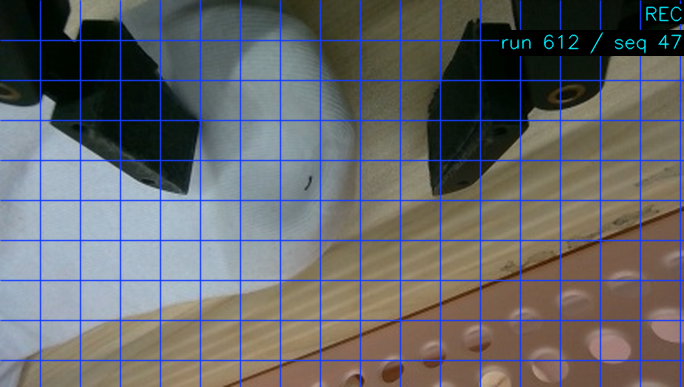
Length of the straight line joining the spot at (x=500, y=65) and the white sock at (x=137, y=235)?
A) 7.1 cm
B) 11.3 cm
B)
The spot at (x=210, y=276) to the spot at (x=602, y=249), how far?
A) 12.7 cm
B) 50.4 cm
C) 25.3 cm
A)
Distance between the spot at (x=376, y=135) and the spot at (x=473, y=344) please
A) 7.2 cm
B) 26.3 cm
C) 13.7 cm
A)
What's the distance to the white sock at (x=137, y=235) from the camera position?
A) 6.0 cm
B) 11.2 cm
B)
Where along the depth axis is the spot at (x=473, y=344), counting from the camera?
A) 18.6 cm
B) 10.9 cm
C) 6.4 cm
B)
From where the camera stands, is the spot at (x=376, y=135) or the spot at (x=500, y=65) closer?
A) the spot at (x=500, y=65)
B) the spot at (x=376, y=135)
A)
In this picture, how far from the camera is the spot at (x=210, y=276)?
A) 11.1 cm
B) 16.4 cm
A)
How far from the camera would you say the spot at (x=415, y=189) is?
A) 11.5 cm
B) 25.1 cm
A)
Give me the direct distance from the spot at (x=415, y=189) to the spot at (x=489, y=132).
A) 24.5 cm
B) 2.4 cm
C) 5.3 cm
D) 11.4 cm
C)
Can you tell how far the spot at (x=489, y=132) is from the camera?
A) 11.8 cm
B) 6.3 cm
B)
